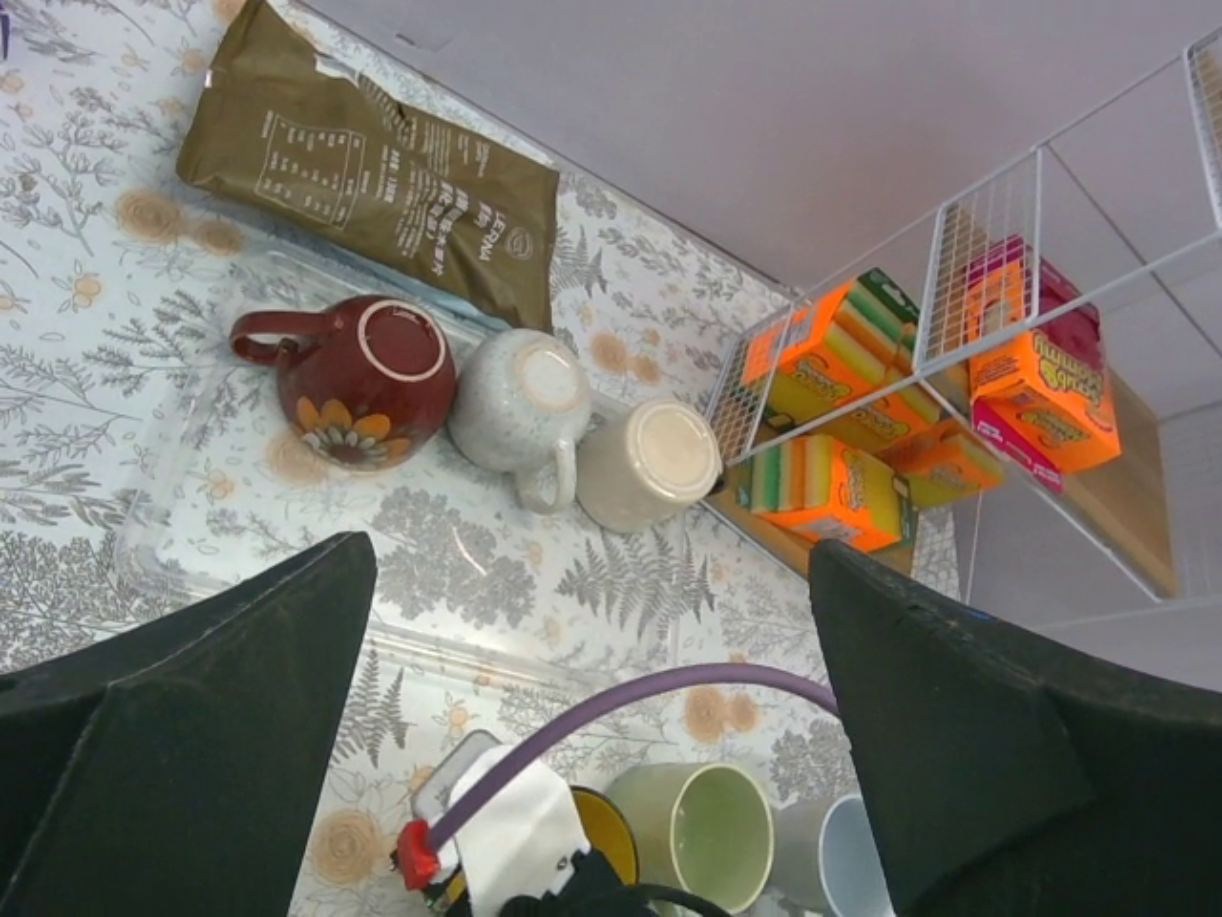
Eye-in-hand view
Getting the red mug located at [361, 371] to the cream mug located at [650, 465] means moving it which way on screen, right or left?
Right.
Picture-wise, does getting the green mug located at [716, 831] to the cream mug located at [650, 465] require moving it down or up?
Up.
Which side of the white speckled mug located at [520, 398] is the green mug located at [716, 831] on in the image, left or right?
Right.
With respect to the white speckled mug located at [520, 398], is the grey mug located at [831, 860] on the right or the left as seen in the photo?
Right.
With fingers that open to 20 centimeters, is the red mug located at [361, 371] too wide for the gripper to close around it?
No.
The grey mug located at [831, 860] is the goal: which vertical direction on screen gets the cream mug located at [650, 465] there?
Down.
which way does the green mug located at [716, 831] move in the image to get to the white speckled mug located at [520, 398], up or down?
Up.
